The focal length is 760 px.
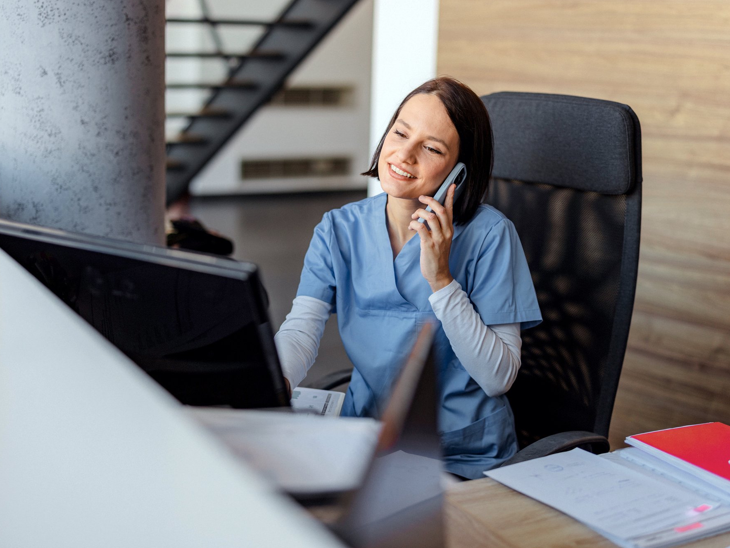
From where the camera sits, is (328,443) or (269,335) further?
(269,335)

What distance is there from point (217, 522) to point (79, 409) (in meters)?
0.18

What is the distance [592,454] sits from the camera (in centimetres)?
116

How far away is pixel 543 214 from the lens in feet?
5.28

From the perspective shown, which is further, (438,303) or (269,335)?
(438,303)

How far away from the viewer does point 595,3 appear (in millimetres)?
2264

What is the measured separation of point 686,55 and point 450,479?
1385mm

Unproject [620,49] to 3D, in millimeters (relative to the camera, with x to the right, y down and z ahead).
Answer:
(744, -654, 2206)

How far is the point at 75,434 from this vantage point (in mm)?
488

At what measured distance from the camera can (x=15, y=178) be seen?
1622 mm

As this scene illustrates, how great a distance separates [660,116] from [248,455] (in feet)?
6.20

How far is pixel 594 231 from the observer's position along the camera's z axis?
151 centimetres

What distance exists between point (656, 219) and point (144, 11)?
1.45 metres

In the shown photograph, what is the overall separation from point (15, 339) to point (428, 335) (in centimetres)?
36

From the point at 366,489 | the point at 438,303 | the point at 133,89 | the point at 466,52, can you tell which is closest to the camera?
the point at 366,489

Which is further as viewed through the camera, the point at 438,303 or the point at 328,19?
the point at 328,19

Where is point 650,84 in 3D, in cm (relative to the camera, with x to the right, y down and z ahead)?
(81, -53, 213)

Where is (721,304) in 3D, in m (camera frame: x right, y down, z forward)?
(0.95, 0.08, 2.02)

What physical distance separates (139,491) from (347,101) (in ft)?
25.4

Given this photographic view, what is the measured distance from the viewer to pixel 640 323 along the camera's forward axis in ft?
7.30

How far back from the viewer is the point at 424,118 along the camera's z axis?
142 centimetres

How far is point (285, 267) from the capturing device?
17.1 feet

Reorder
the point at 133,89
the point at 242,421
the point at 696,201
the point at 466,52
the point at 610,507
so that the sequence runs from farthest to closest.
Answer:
1. the point at 466,52
2. the point at 696,201
3. the point at 133,89
4. the point at 610,507
5. the point at 242,421
